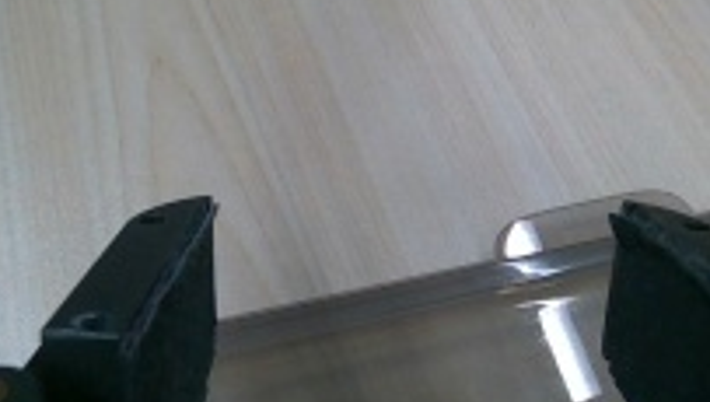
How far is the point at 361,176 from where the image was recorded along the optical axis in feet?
0.554

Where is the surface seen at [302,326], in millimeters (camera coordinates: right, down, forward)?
(-10, 25, 151)

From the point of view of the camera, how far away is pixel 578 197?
0.169 metres

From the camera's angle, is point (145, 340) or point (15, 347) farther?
point (15, 347)

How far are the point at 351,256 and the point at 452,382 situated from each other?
3.3cm

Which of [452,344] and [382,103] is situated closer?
[452,344]

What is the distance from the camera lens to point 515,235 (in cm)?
16.3

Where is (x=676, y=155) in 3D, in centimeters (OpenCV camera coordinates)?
(7.4, -1.0, 17.6)

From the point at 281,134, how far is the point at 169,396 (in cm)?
9.9

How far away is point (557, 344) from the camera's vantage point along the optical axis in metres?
0.151

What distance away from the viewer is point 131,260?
84mm

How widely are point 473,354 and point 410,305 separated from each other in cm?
1.6

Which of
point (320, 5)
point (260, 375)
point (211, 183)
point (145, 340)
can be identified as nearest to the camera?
point (145, 340)

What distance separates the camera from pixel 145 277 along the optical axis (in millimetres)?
80

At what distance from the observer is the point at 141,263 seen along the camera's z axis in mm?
83

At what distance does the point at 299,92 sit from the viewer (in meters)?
0.179

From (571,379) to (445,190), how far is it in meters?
0.047

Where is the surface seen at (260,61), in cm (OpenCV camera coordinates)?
(-2.3, -3.4, 18.3)

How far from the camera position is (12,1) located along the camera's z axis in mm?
189

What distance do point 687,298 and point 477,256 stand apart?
0.262ft

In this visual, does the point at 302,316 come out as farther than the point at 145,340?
Yes

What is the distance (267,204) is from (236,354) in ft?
0.111

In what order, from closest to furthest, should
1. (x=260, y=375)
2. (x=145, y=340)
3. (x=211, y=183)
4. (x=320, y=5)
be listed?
(x=145, y=340)
(x=260, y=375)
(x=211, y=183)
(x=320, y=5)
